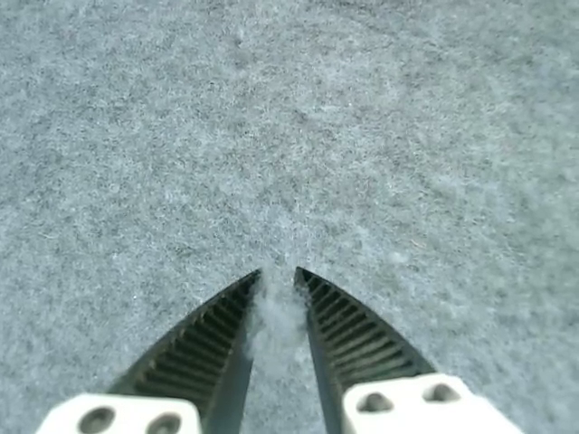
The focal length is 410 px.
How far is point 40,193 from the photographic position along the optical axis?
18.5 cm

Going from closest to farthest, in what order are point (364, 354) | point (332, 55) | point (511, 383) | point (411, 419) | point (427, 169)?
point (411, 419) → point (364, 354) → point (511, 383) → point (427, 169) → point (332, 55)

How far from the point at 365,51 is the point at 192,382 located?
155 mm

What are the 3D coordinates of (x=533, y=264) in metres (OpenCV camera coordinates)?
(0.087, 0.017, 0.147)

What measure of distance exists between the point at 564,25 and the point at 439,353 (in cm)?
14.6

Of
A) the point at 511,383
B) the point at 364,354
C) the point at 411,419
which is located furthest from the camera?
the point at 511,383

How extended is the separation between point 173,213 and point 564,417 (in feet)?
0.52

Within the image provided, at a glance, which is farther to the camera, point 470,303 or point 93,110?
point 93,110

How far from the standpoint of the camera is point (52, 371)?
0.16 m

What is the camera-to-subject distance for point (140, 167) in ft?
0.60

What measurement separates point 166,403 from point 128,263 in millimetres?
107

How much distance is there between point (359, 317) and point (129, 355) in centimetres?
9.8

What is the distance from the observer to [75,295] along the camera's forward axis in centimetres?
16.8

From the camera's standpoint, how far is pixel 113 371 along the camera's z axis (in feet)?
0.52

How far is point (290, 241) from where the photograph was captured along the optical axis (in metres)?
0.16

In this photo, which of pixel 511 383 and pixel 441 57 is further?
pixel 441 57

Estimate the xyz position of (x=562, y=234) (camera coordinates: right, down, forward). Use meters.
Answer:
(0.099, 0.006, 0.148)

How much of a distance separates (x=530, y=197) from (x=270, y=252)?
101mm

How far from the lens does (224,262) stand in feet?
0.54

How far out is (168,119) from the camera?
0.615 ft

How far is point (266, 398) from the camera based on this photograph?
147 millimetres

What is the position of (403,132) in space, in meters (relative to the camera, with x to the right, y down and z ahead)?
(0.047, -0.035, 0.168)

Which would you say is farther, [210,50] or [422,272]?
[210,50]
